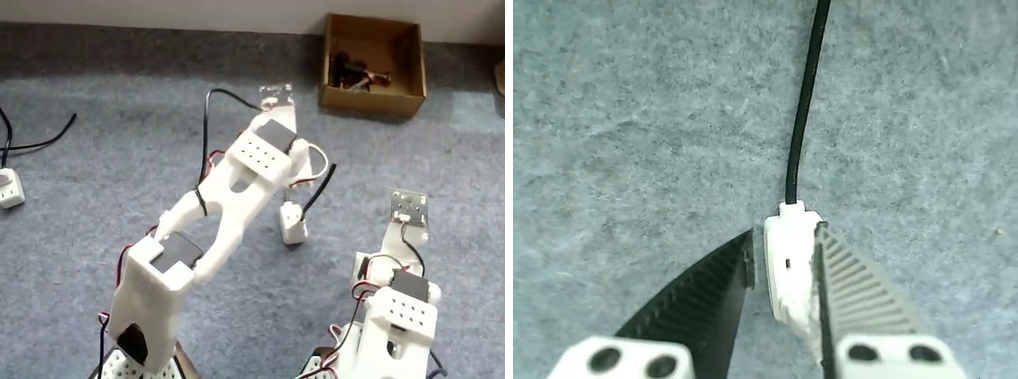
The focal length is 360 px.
Please report the distance between the lens and the grey felted bench at 632,119. Reply in plain English.
Roughly 15.5 cm from the viewpoint.
the camera and the plug at 788,261 less than 6 cm apart? Answer yes or no.
no
What's the depth of the point at 927,318 in this frame? Reply in plain English.
Around 19.6 cm.
Depth to the point at 615,151, please. Reply in plain English.
15.9 cm, roughly.
Tell me the distance from the viewpoint to the point at 779,51. Reply in plain English.
Roughly 15.2 cm from the viewpoint.
From this vantage point, how far off is the point at 831,24? Reply in plain English.
It's about 15.0 cm away.
How far into the scene is the point at 720,44, counting from the camera? Reply in plain English.
About 14.9 cm.
The point at 539,157 — depth? Reply in plain English.
Roughly 15.7 cm.
